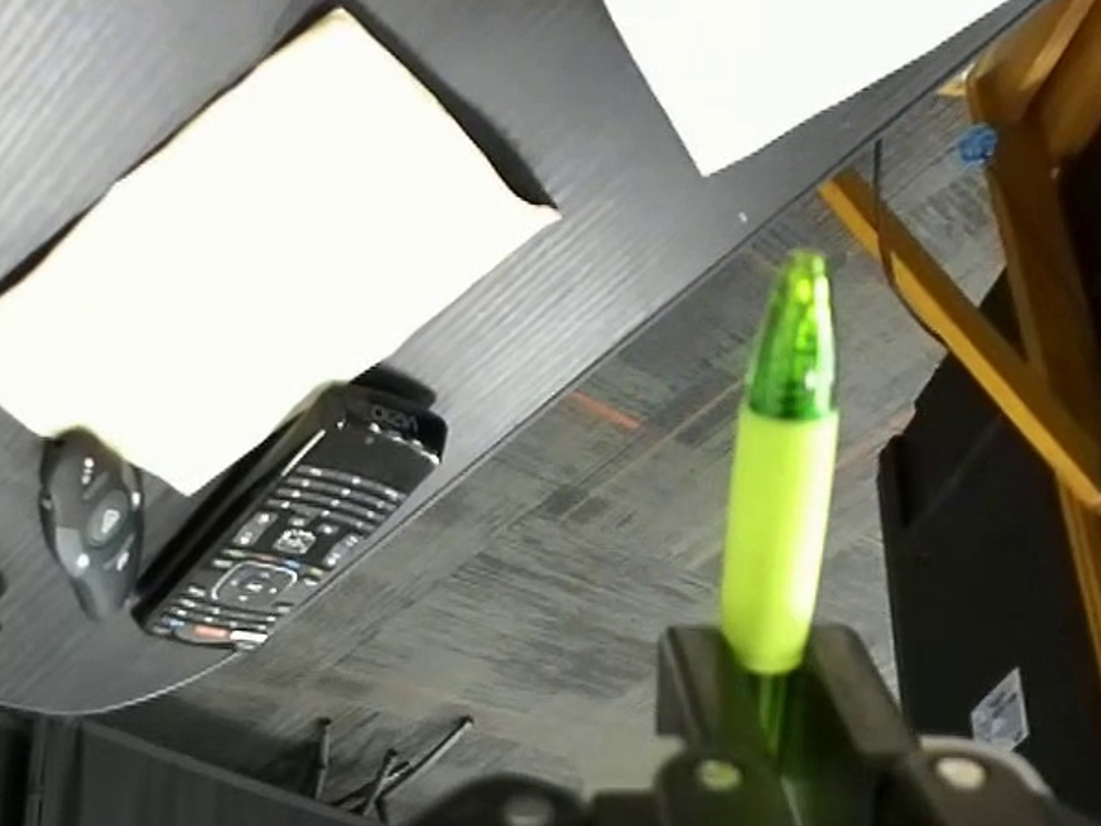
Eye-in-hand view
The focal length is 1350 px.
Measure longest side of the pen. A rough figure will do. roughly 2 inches
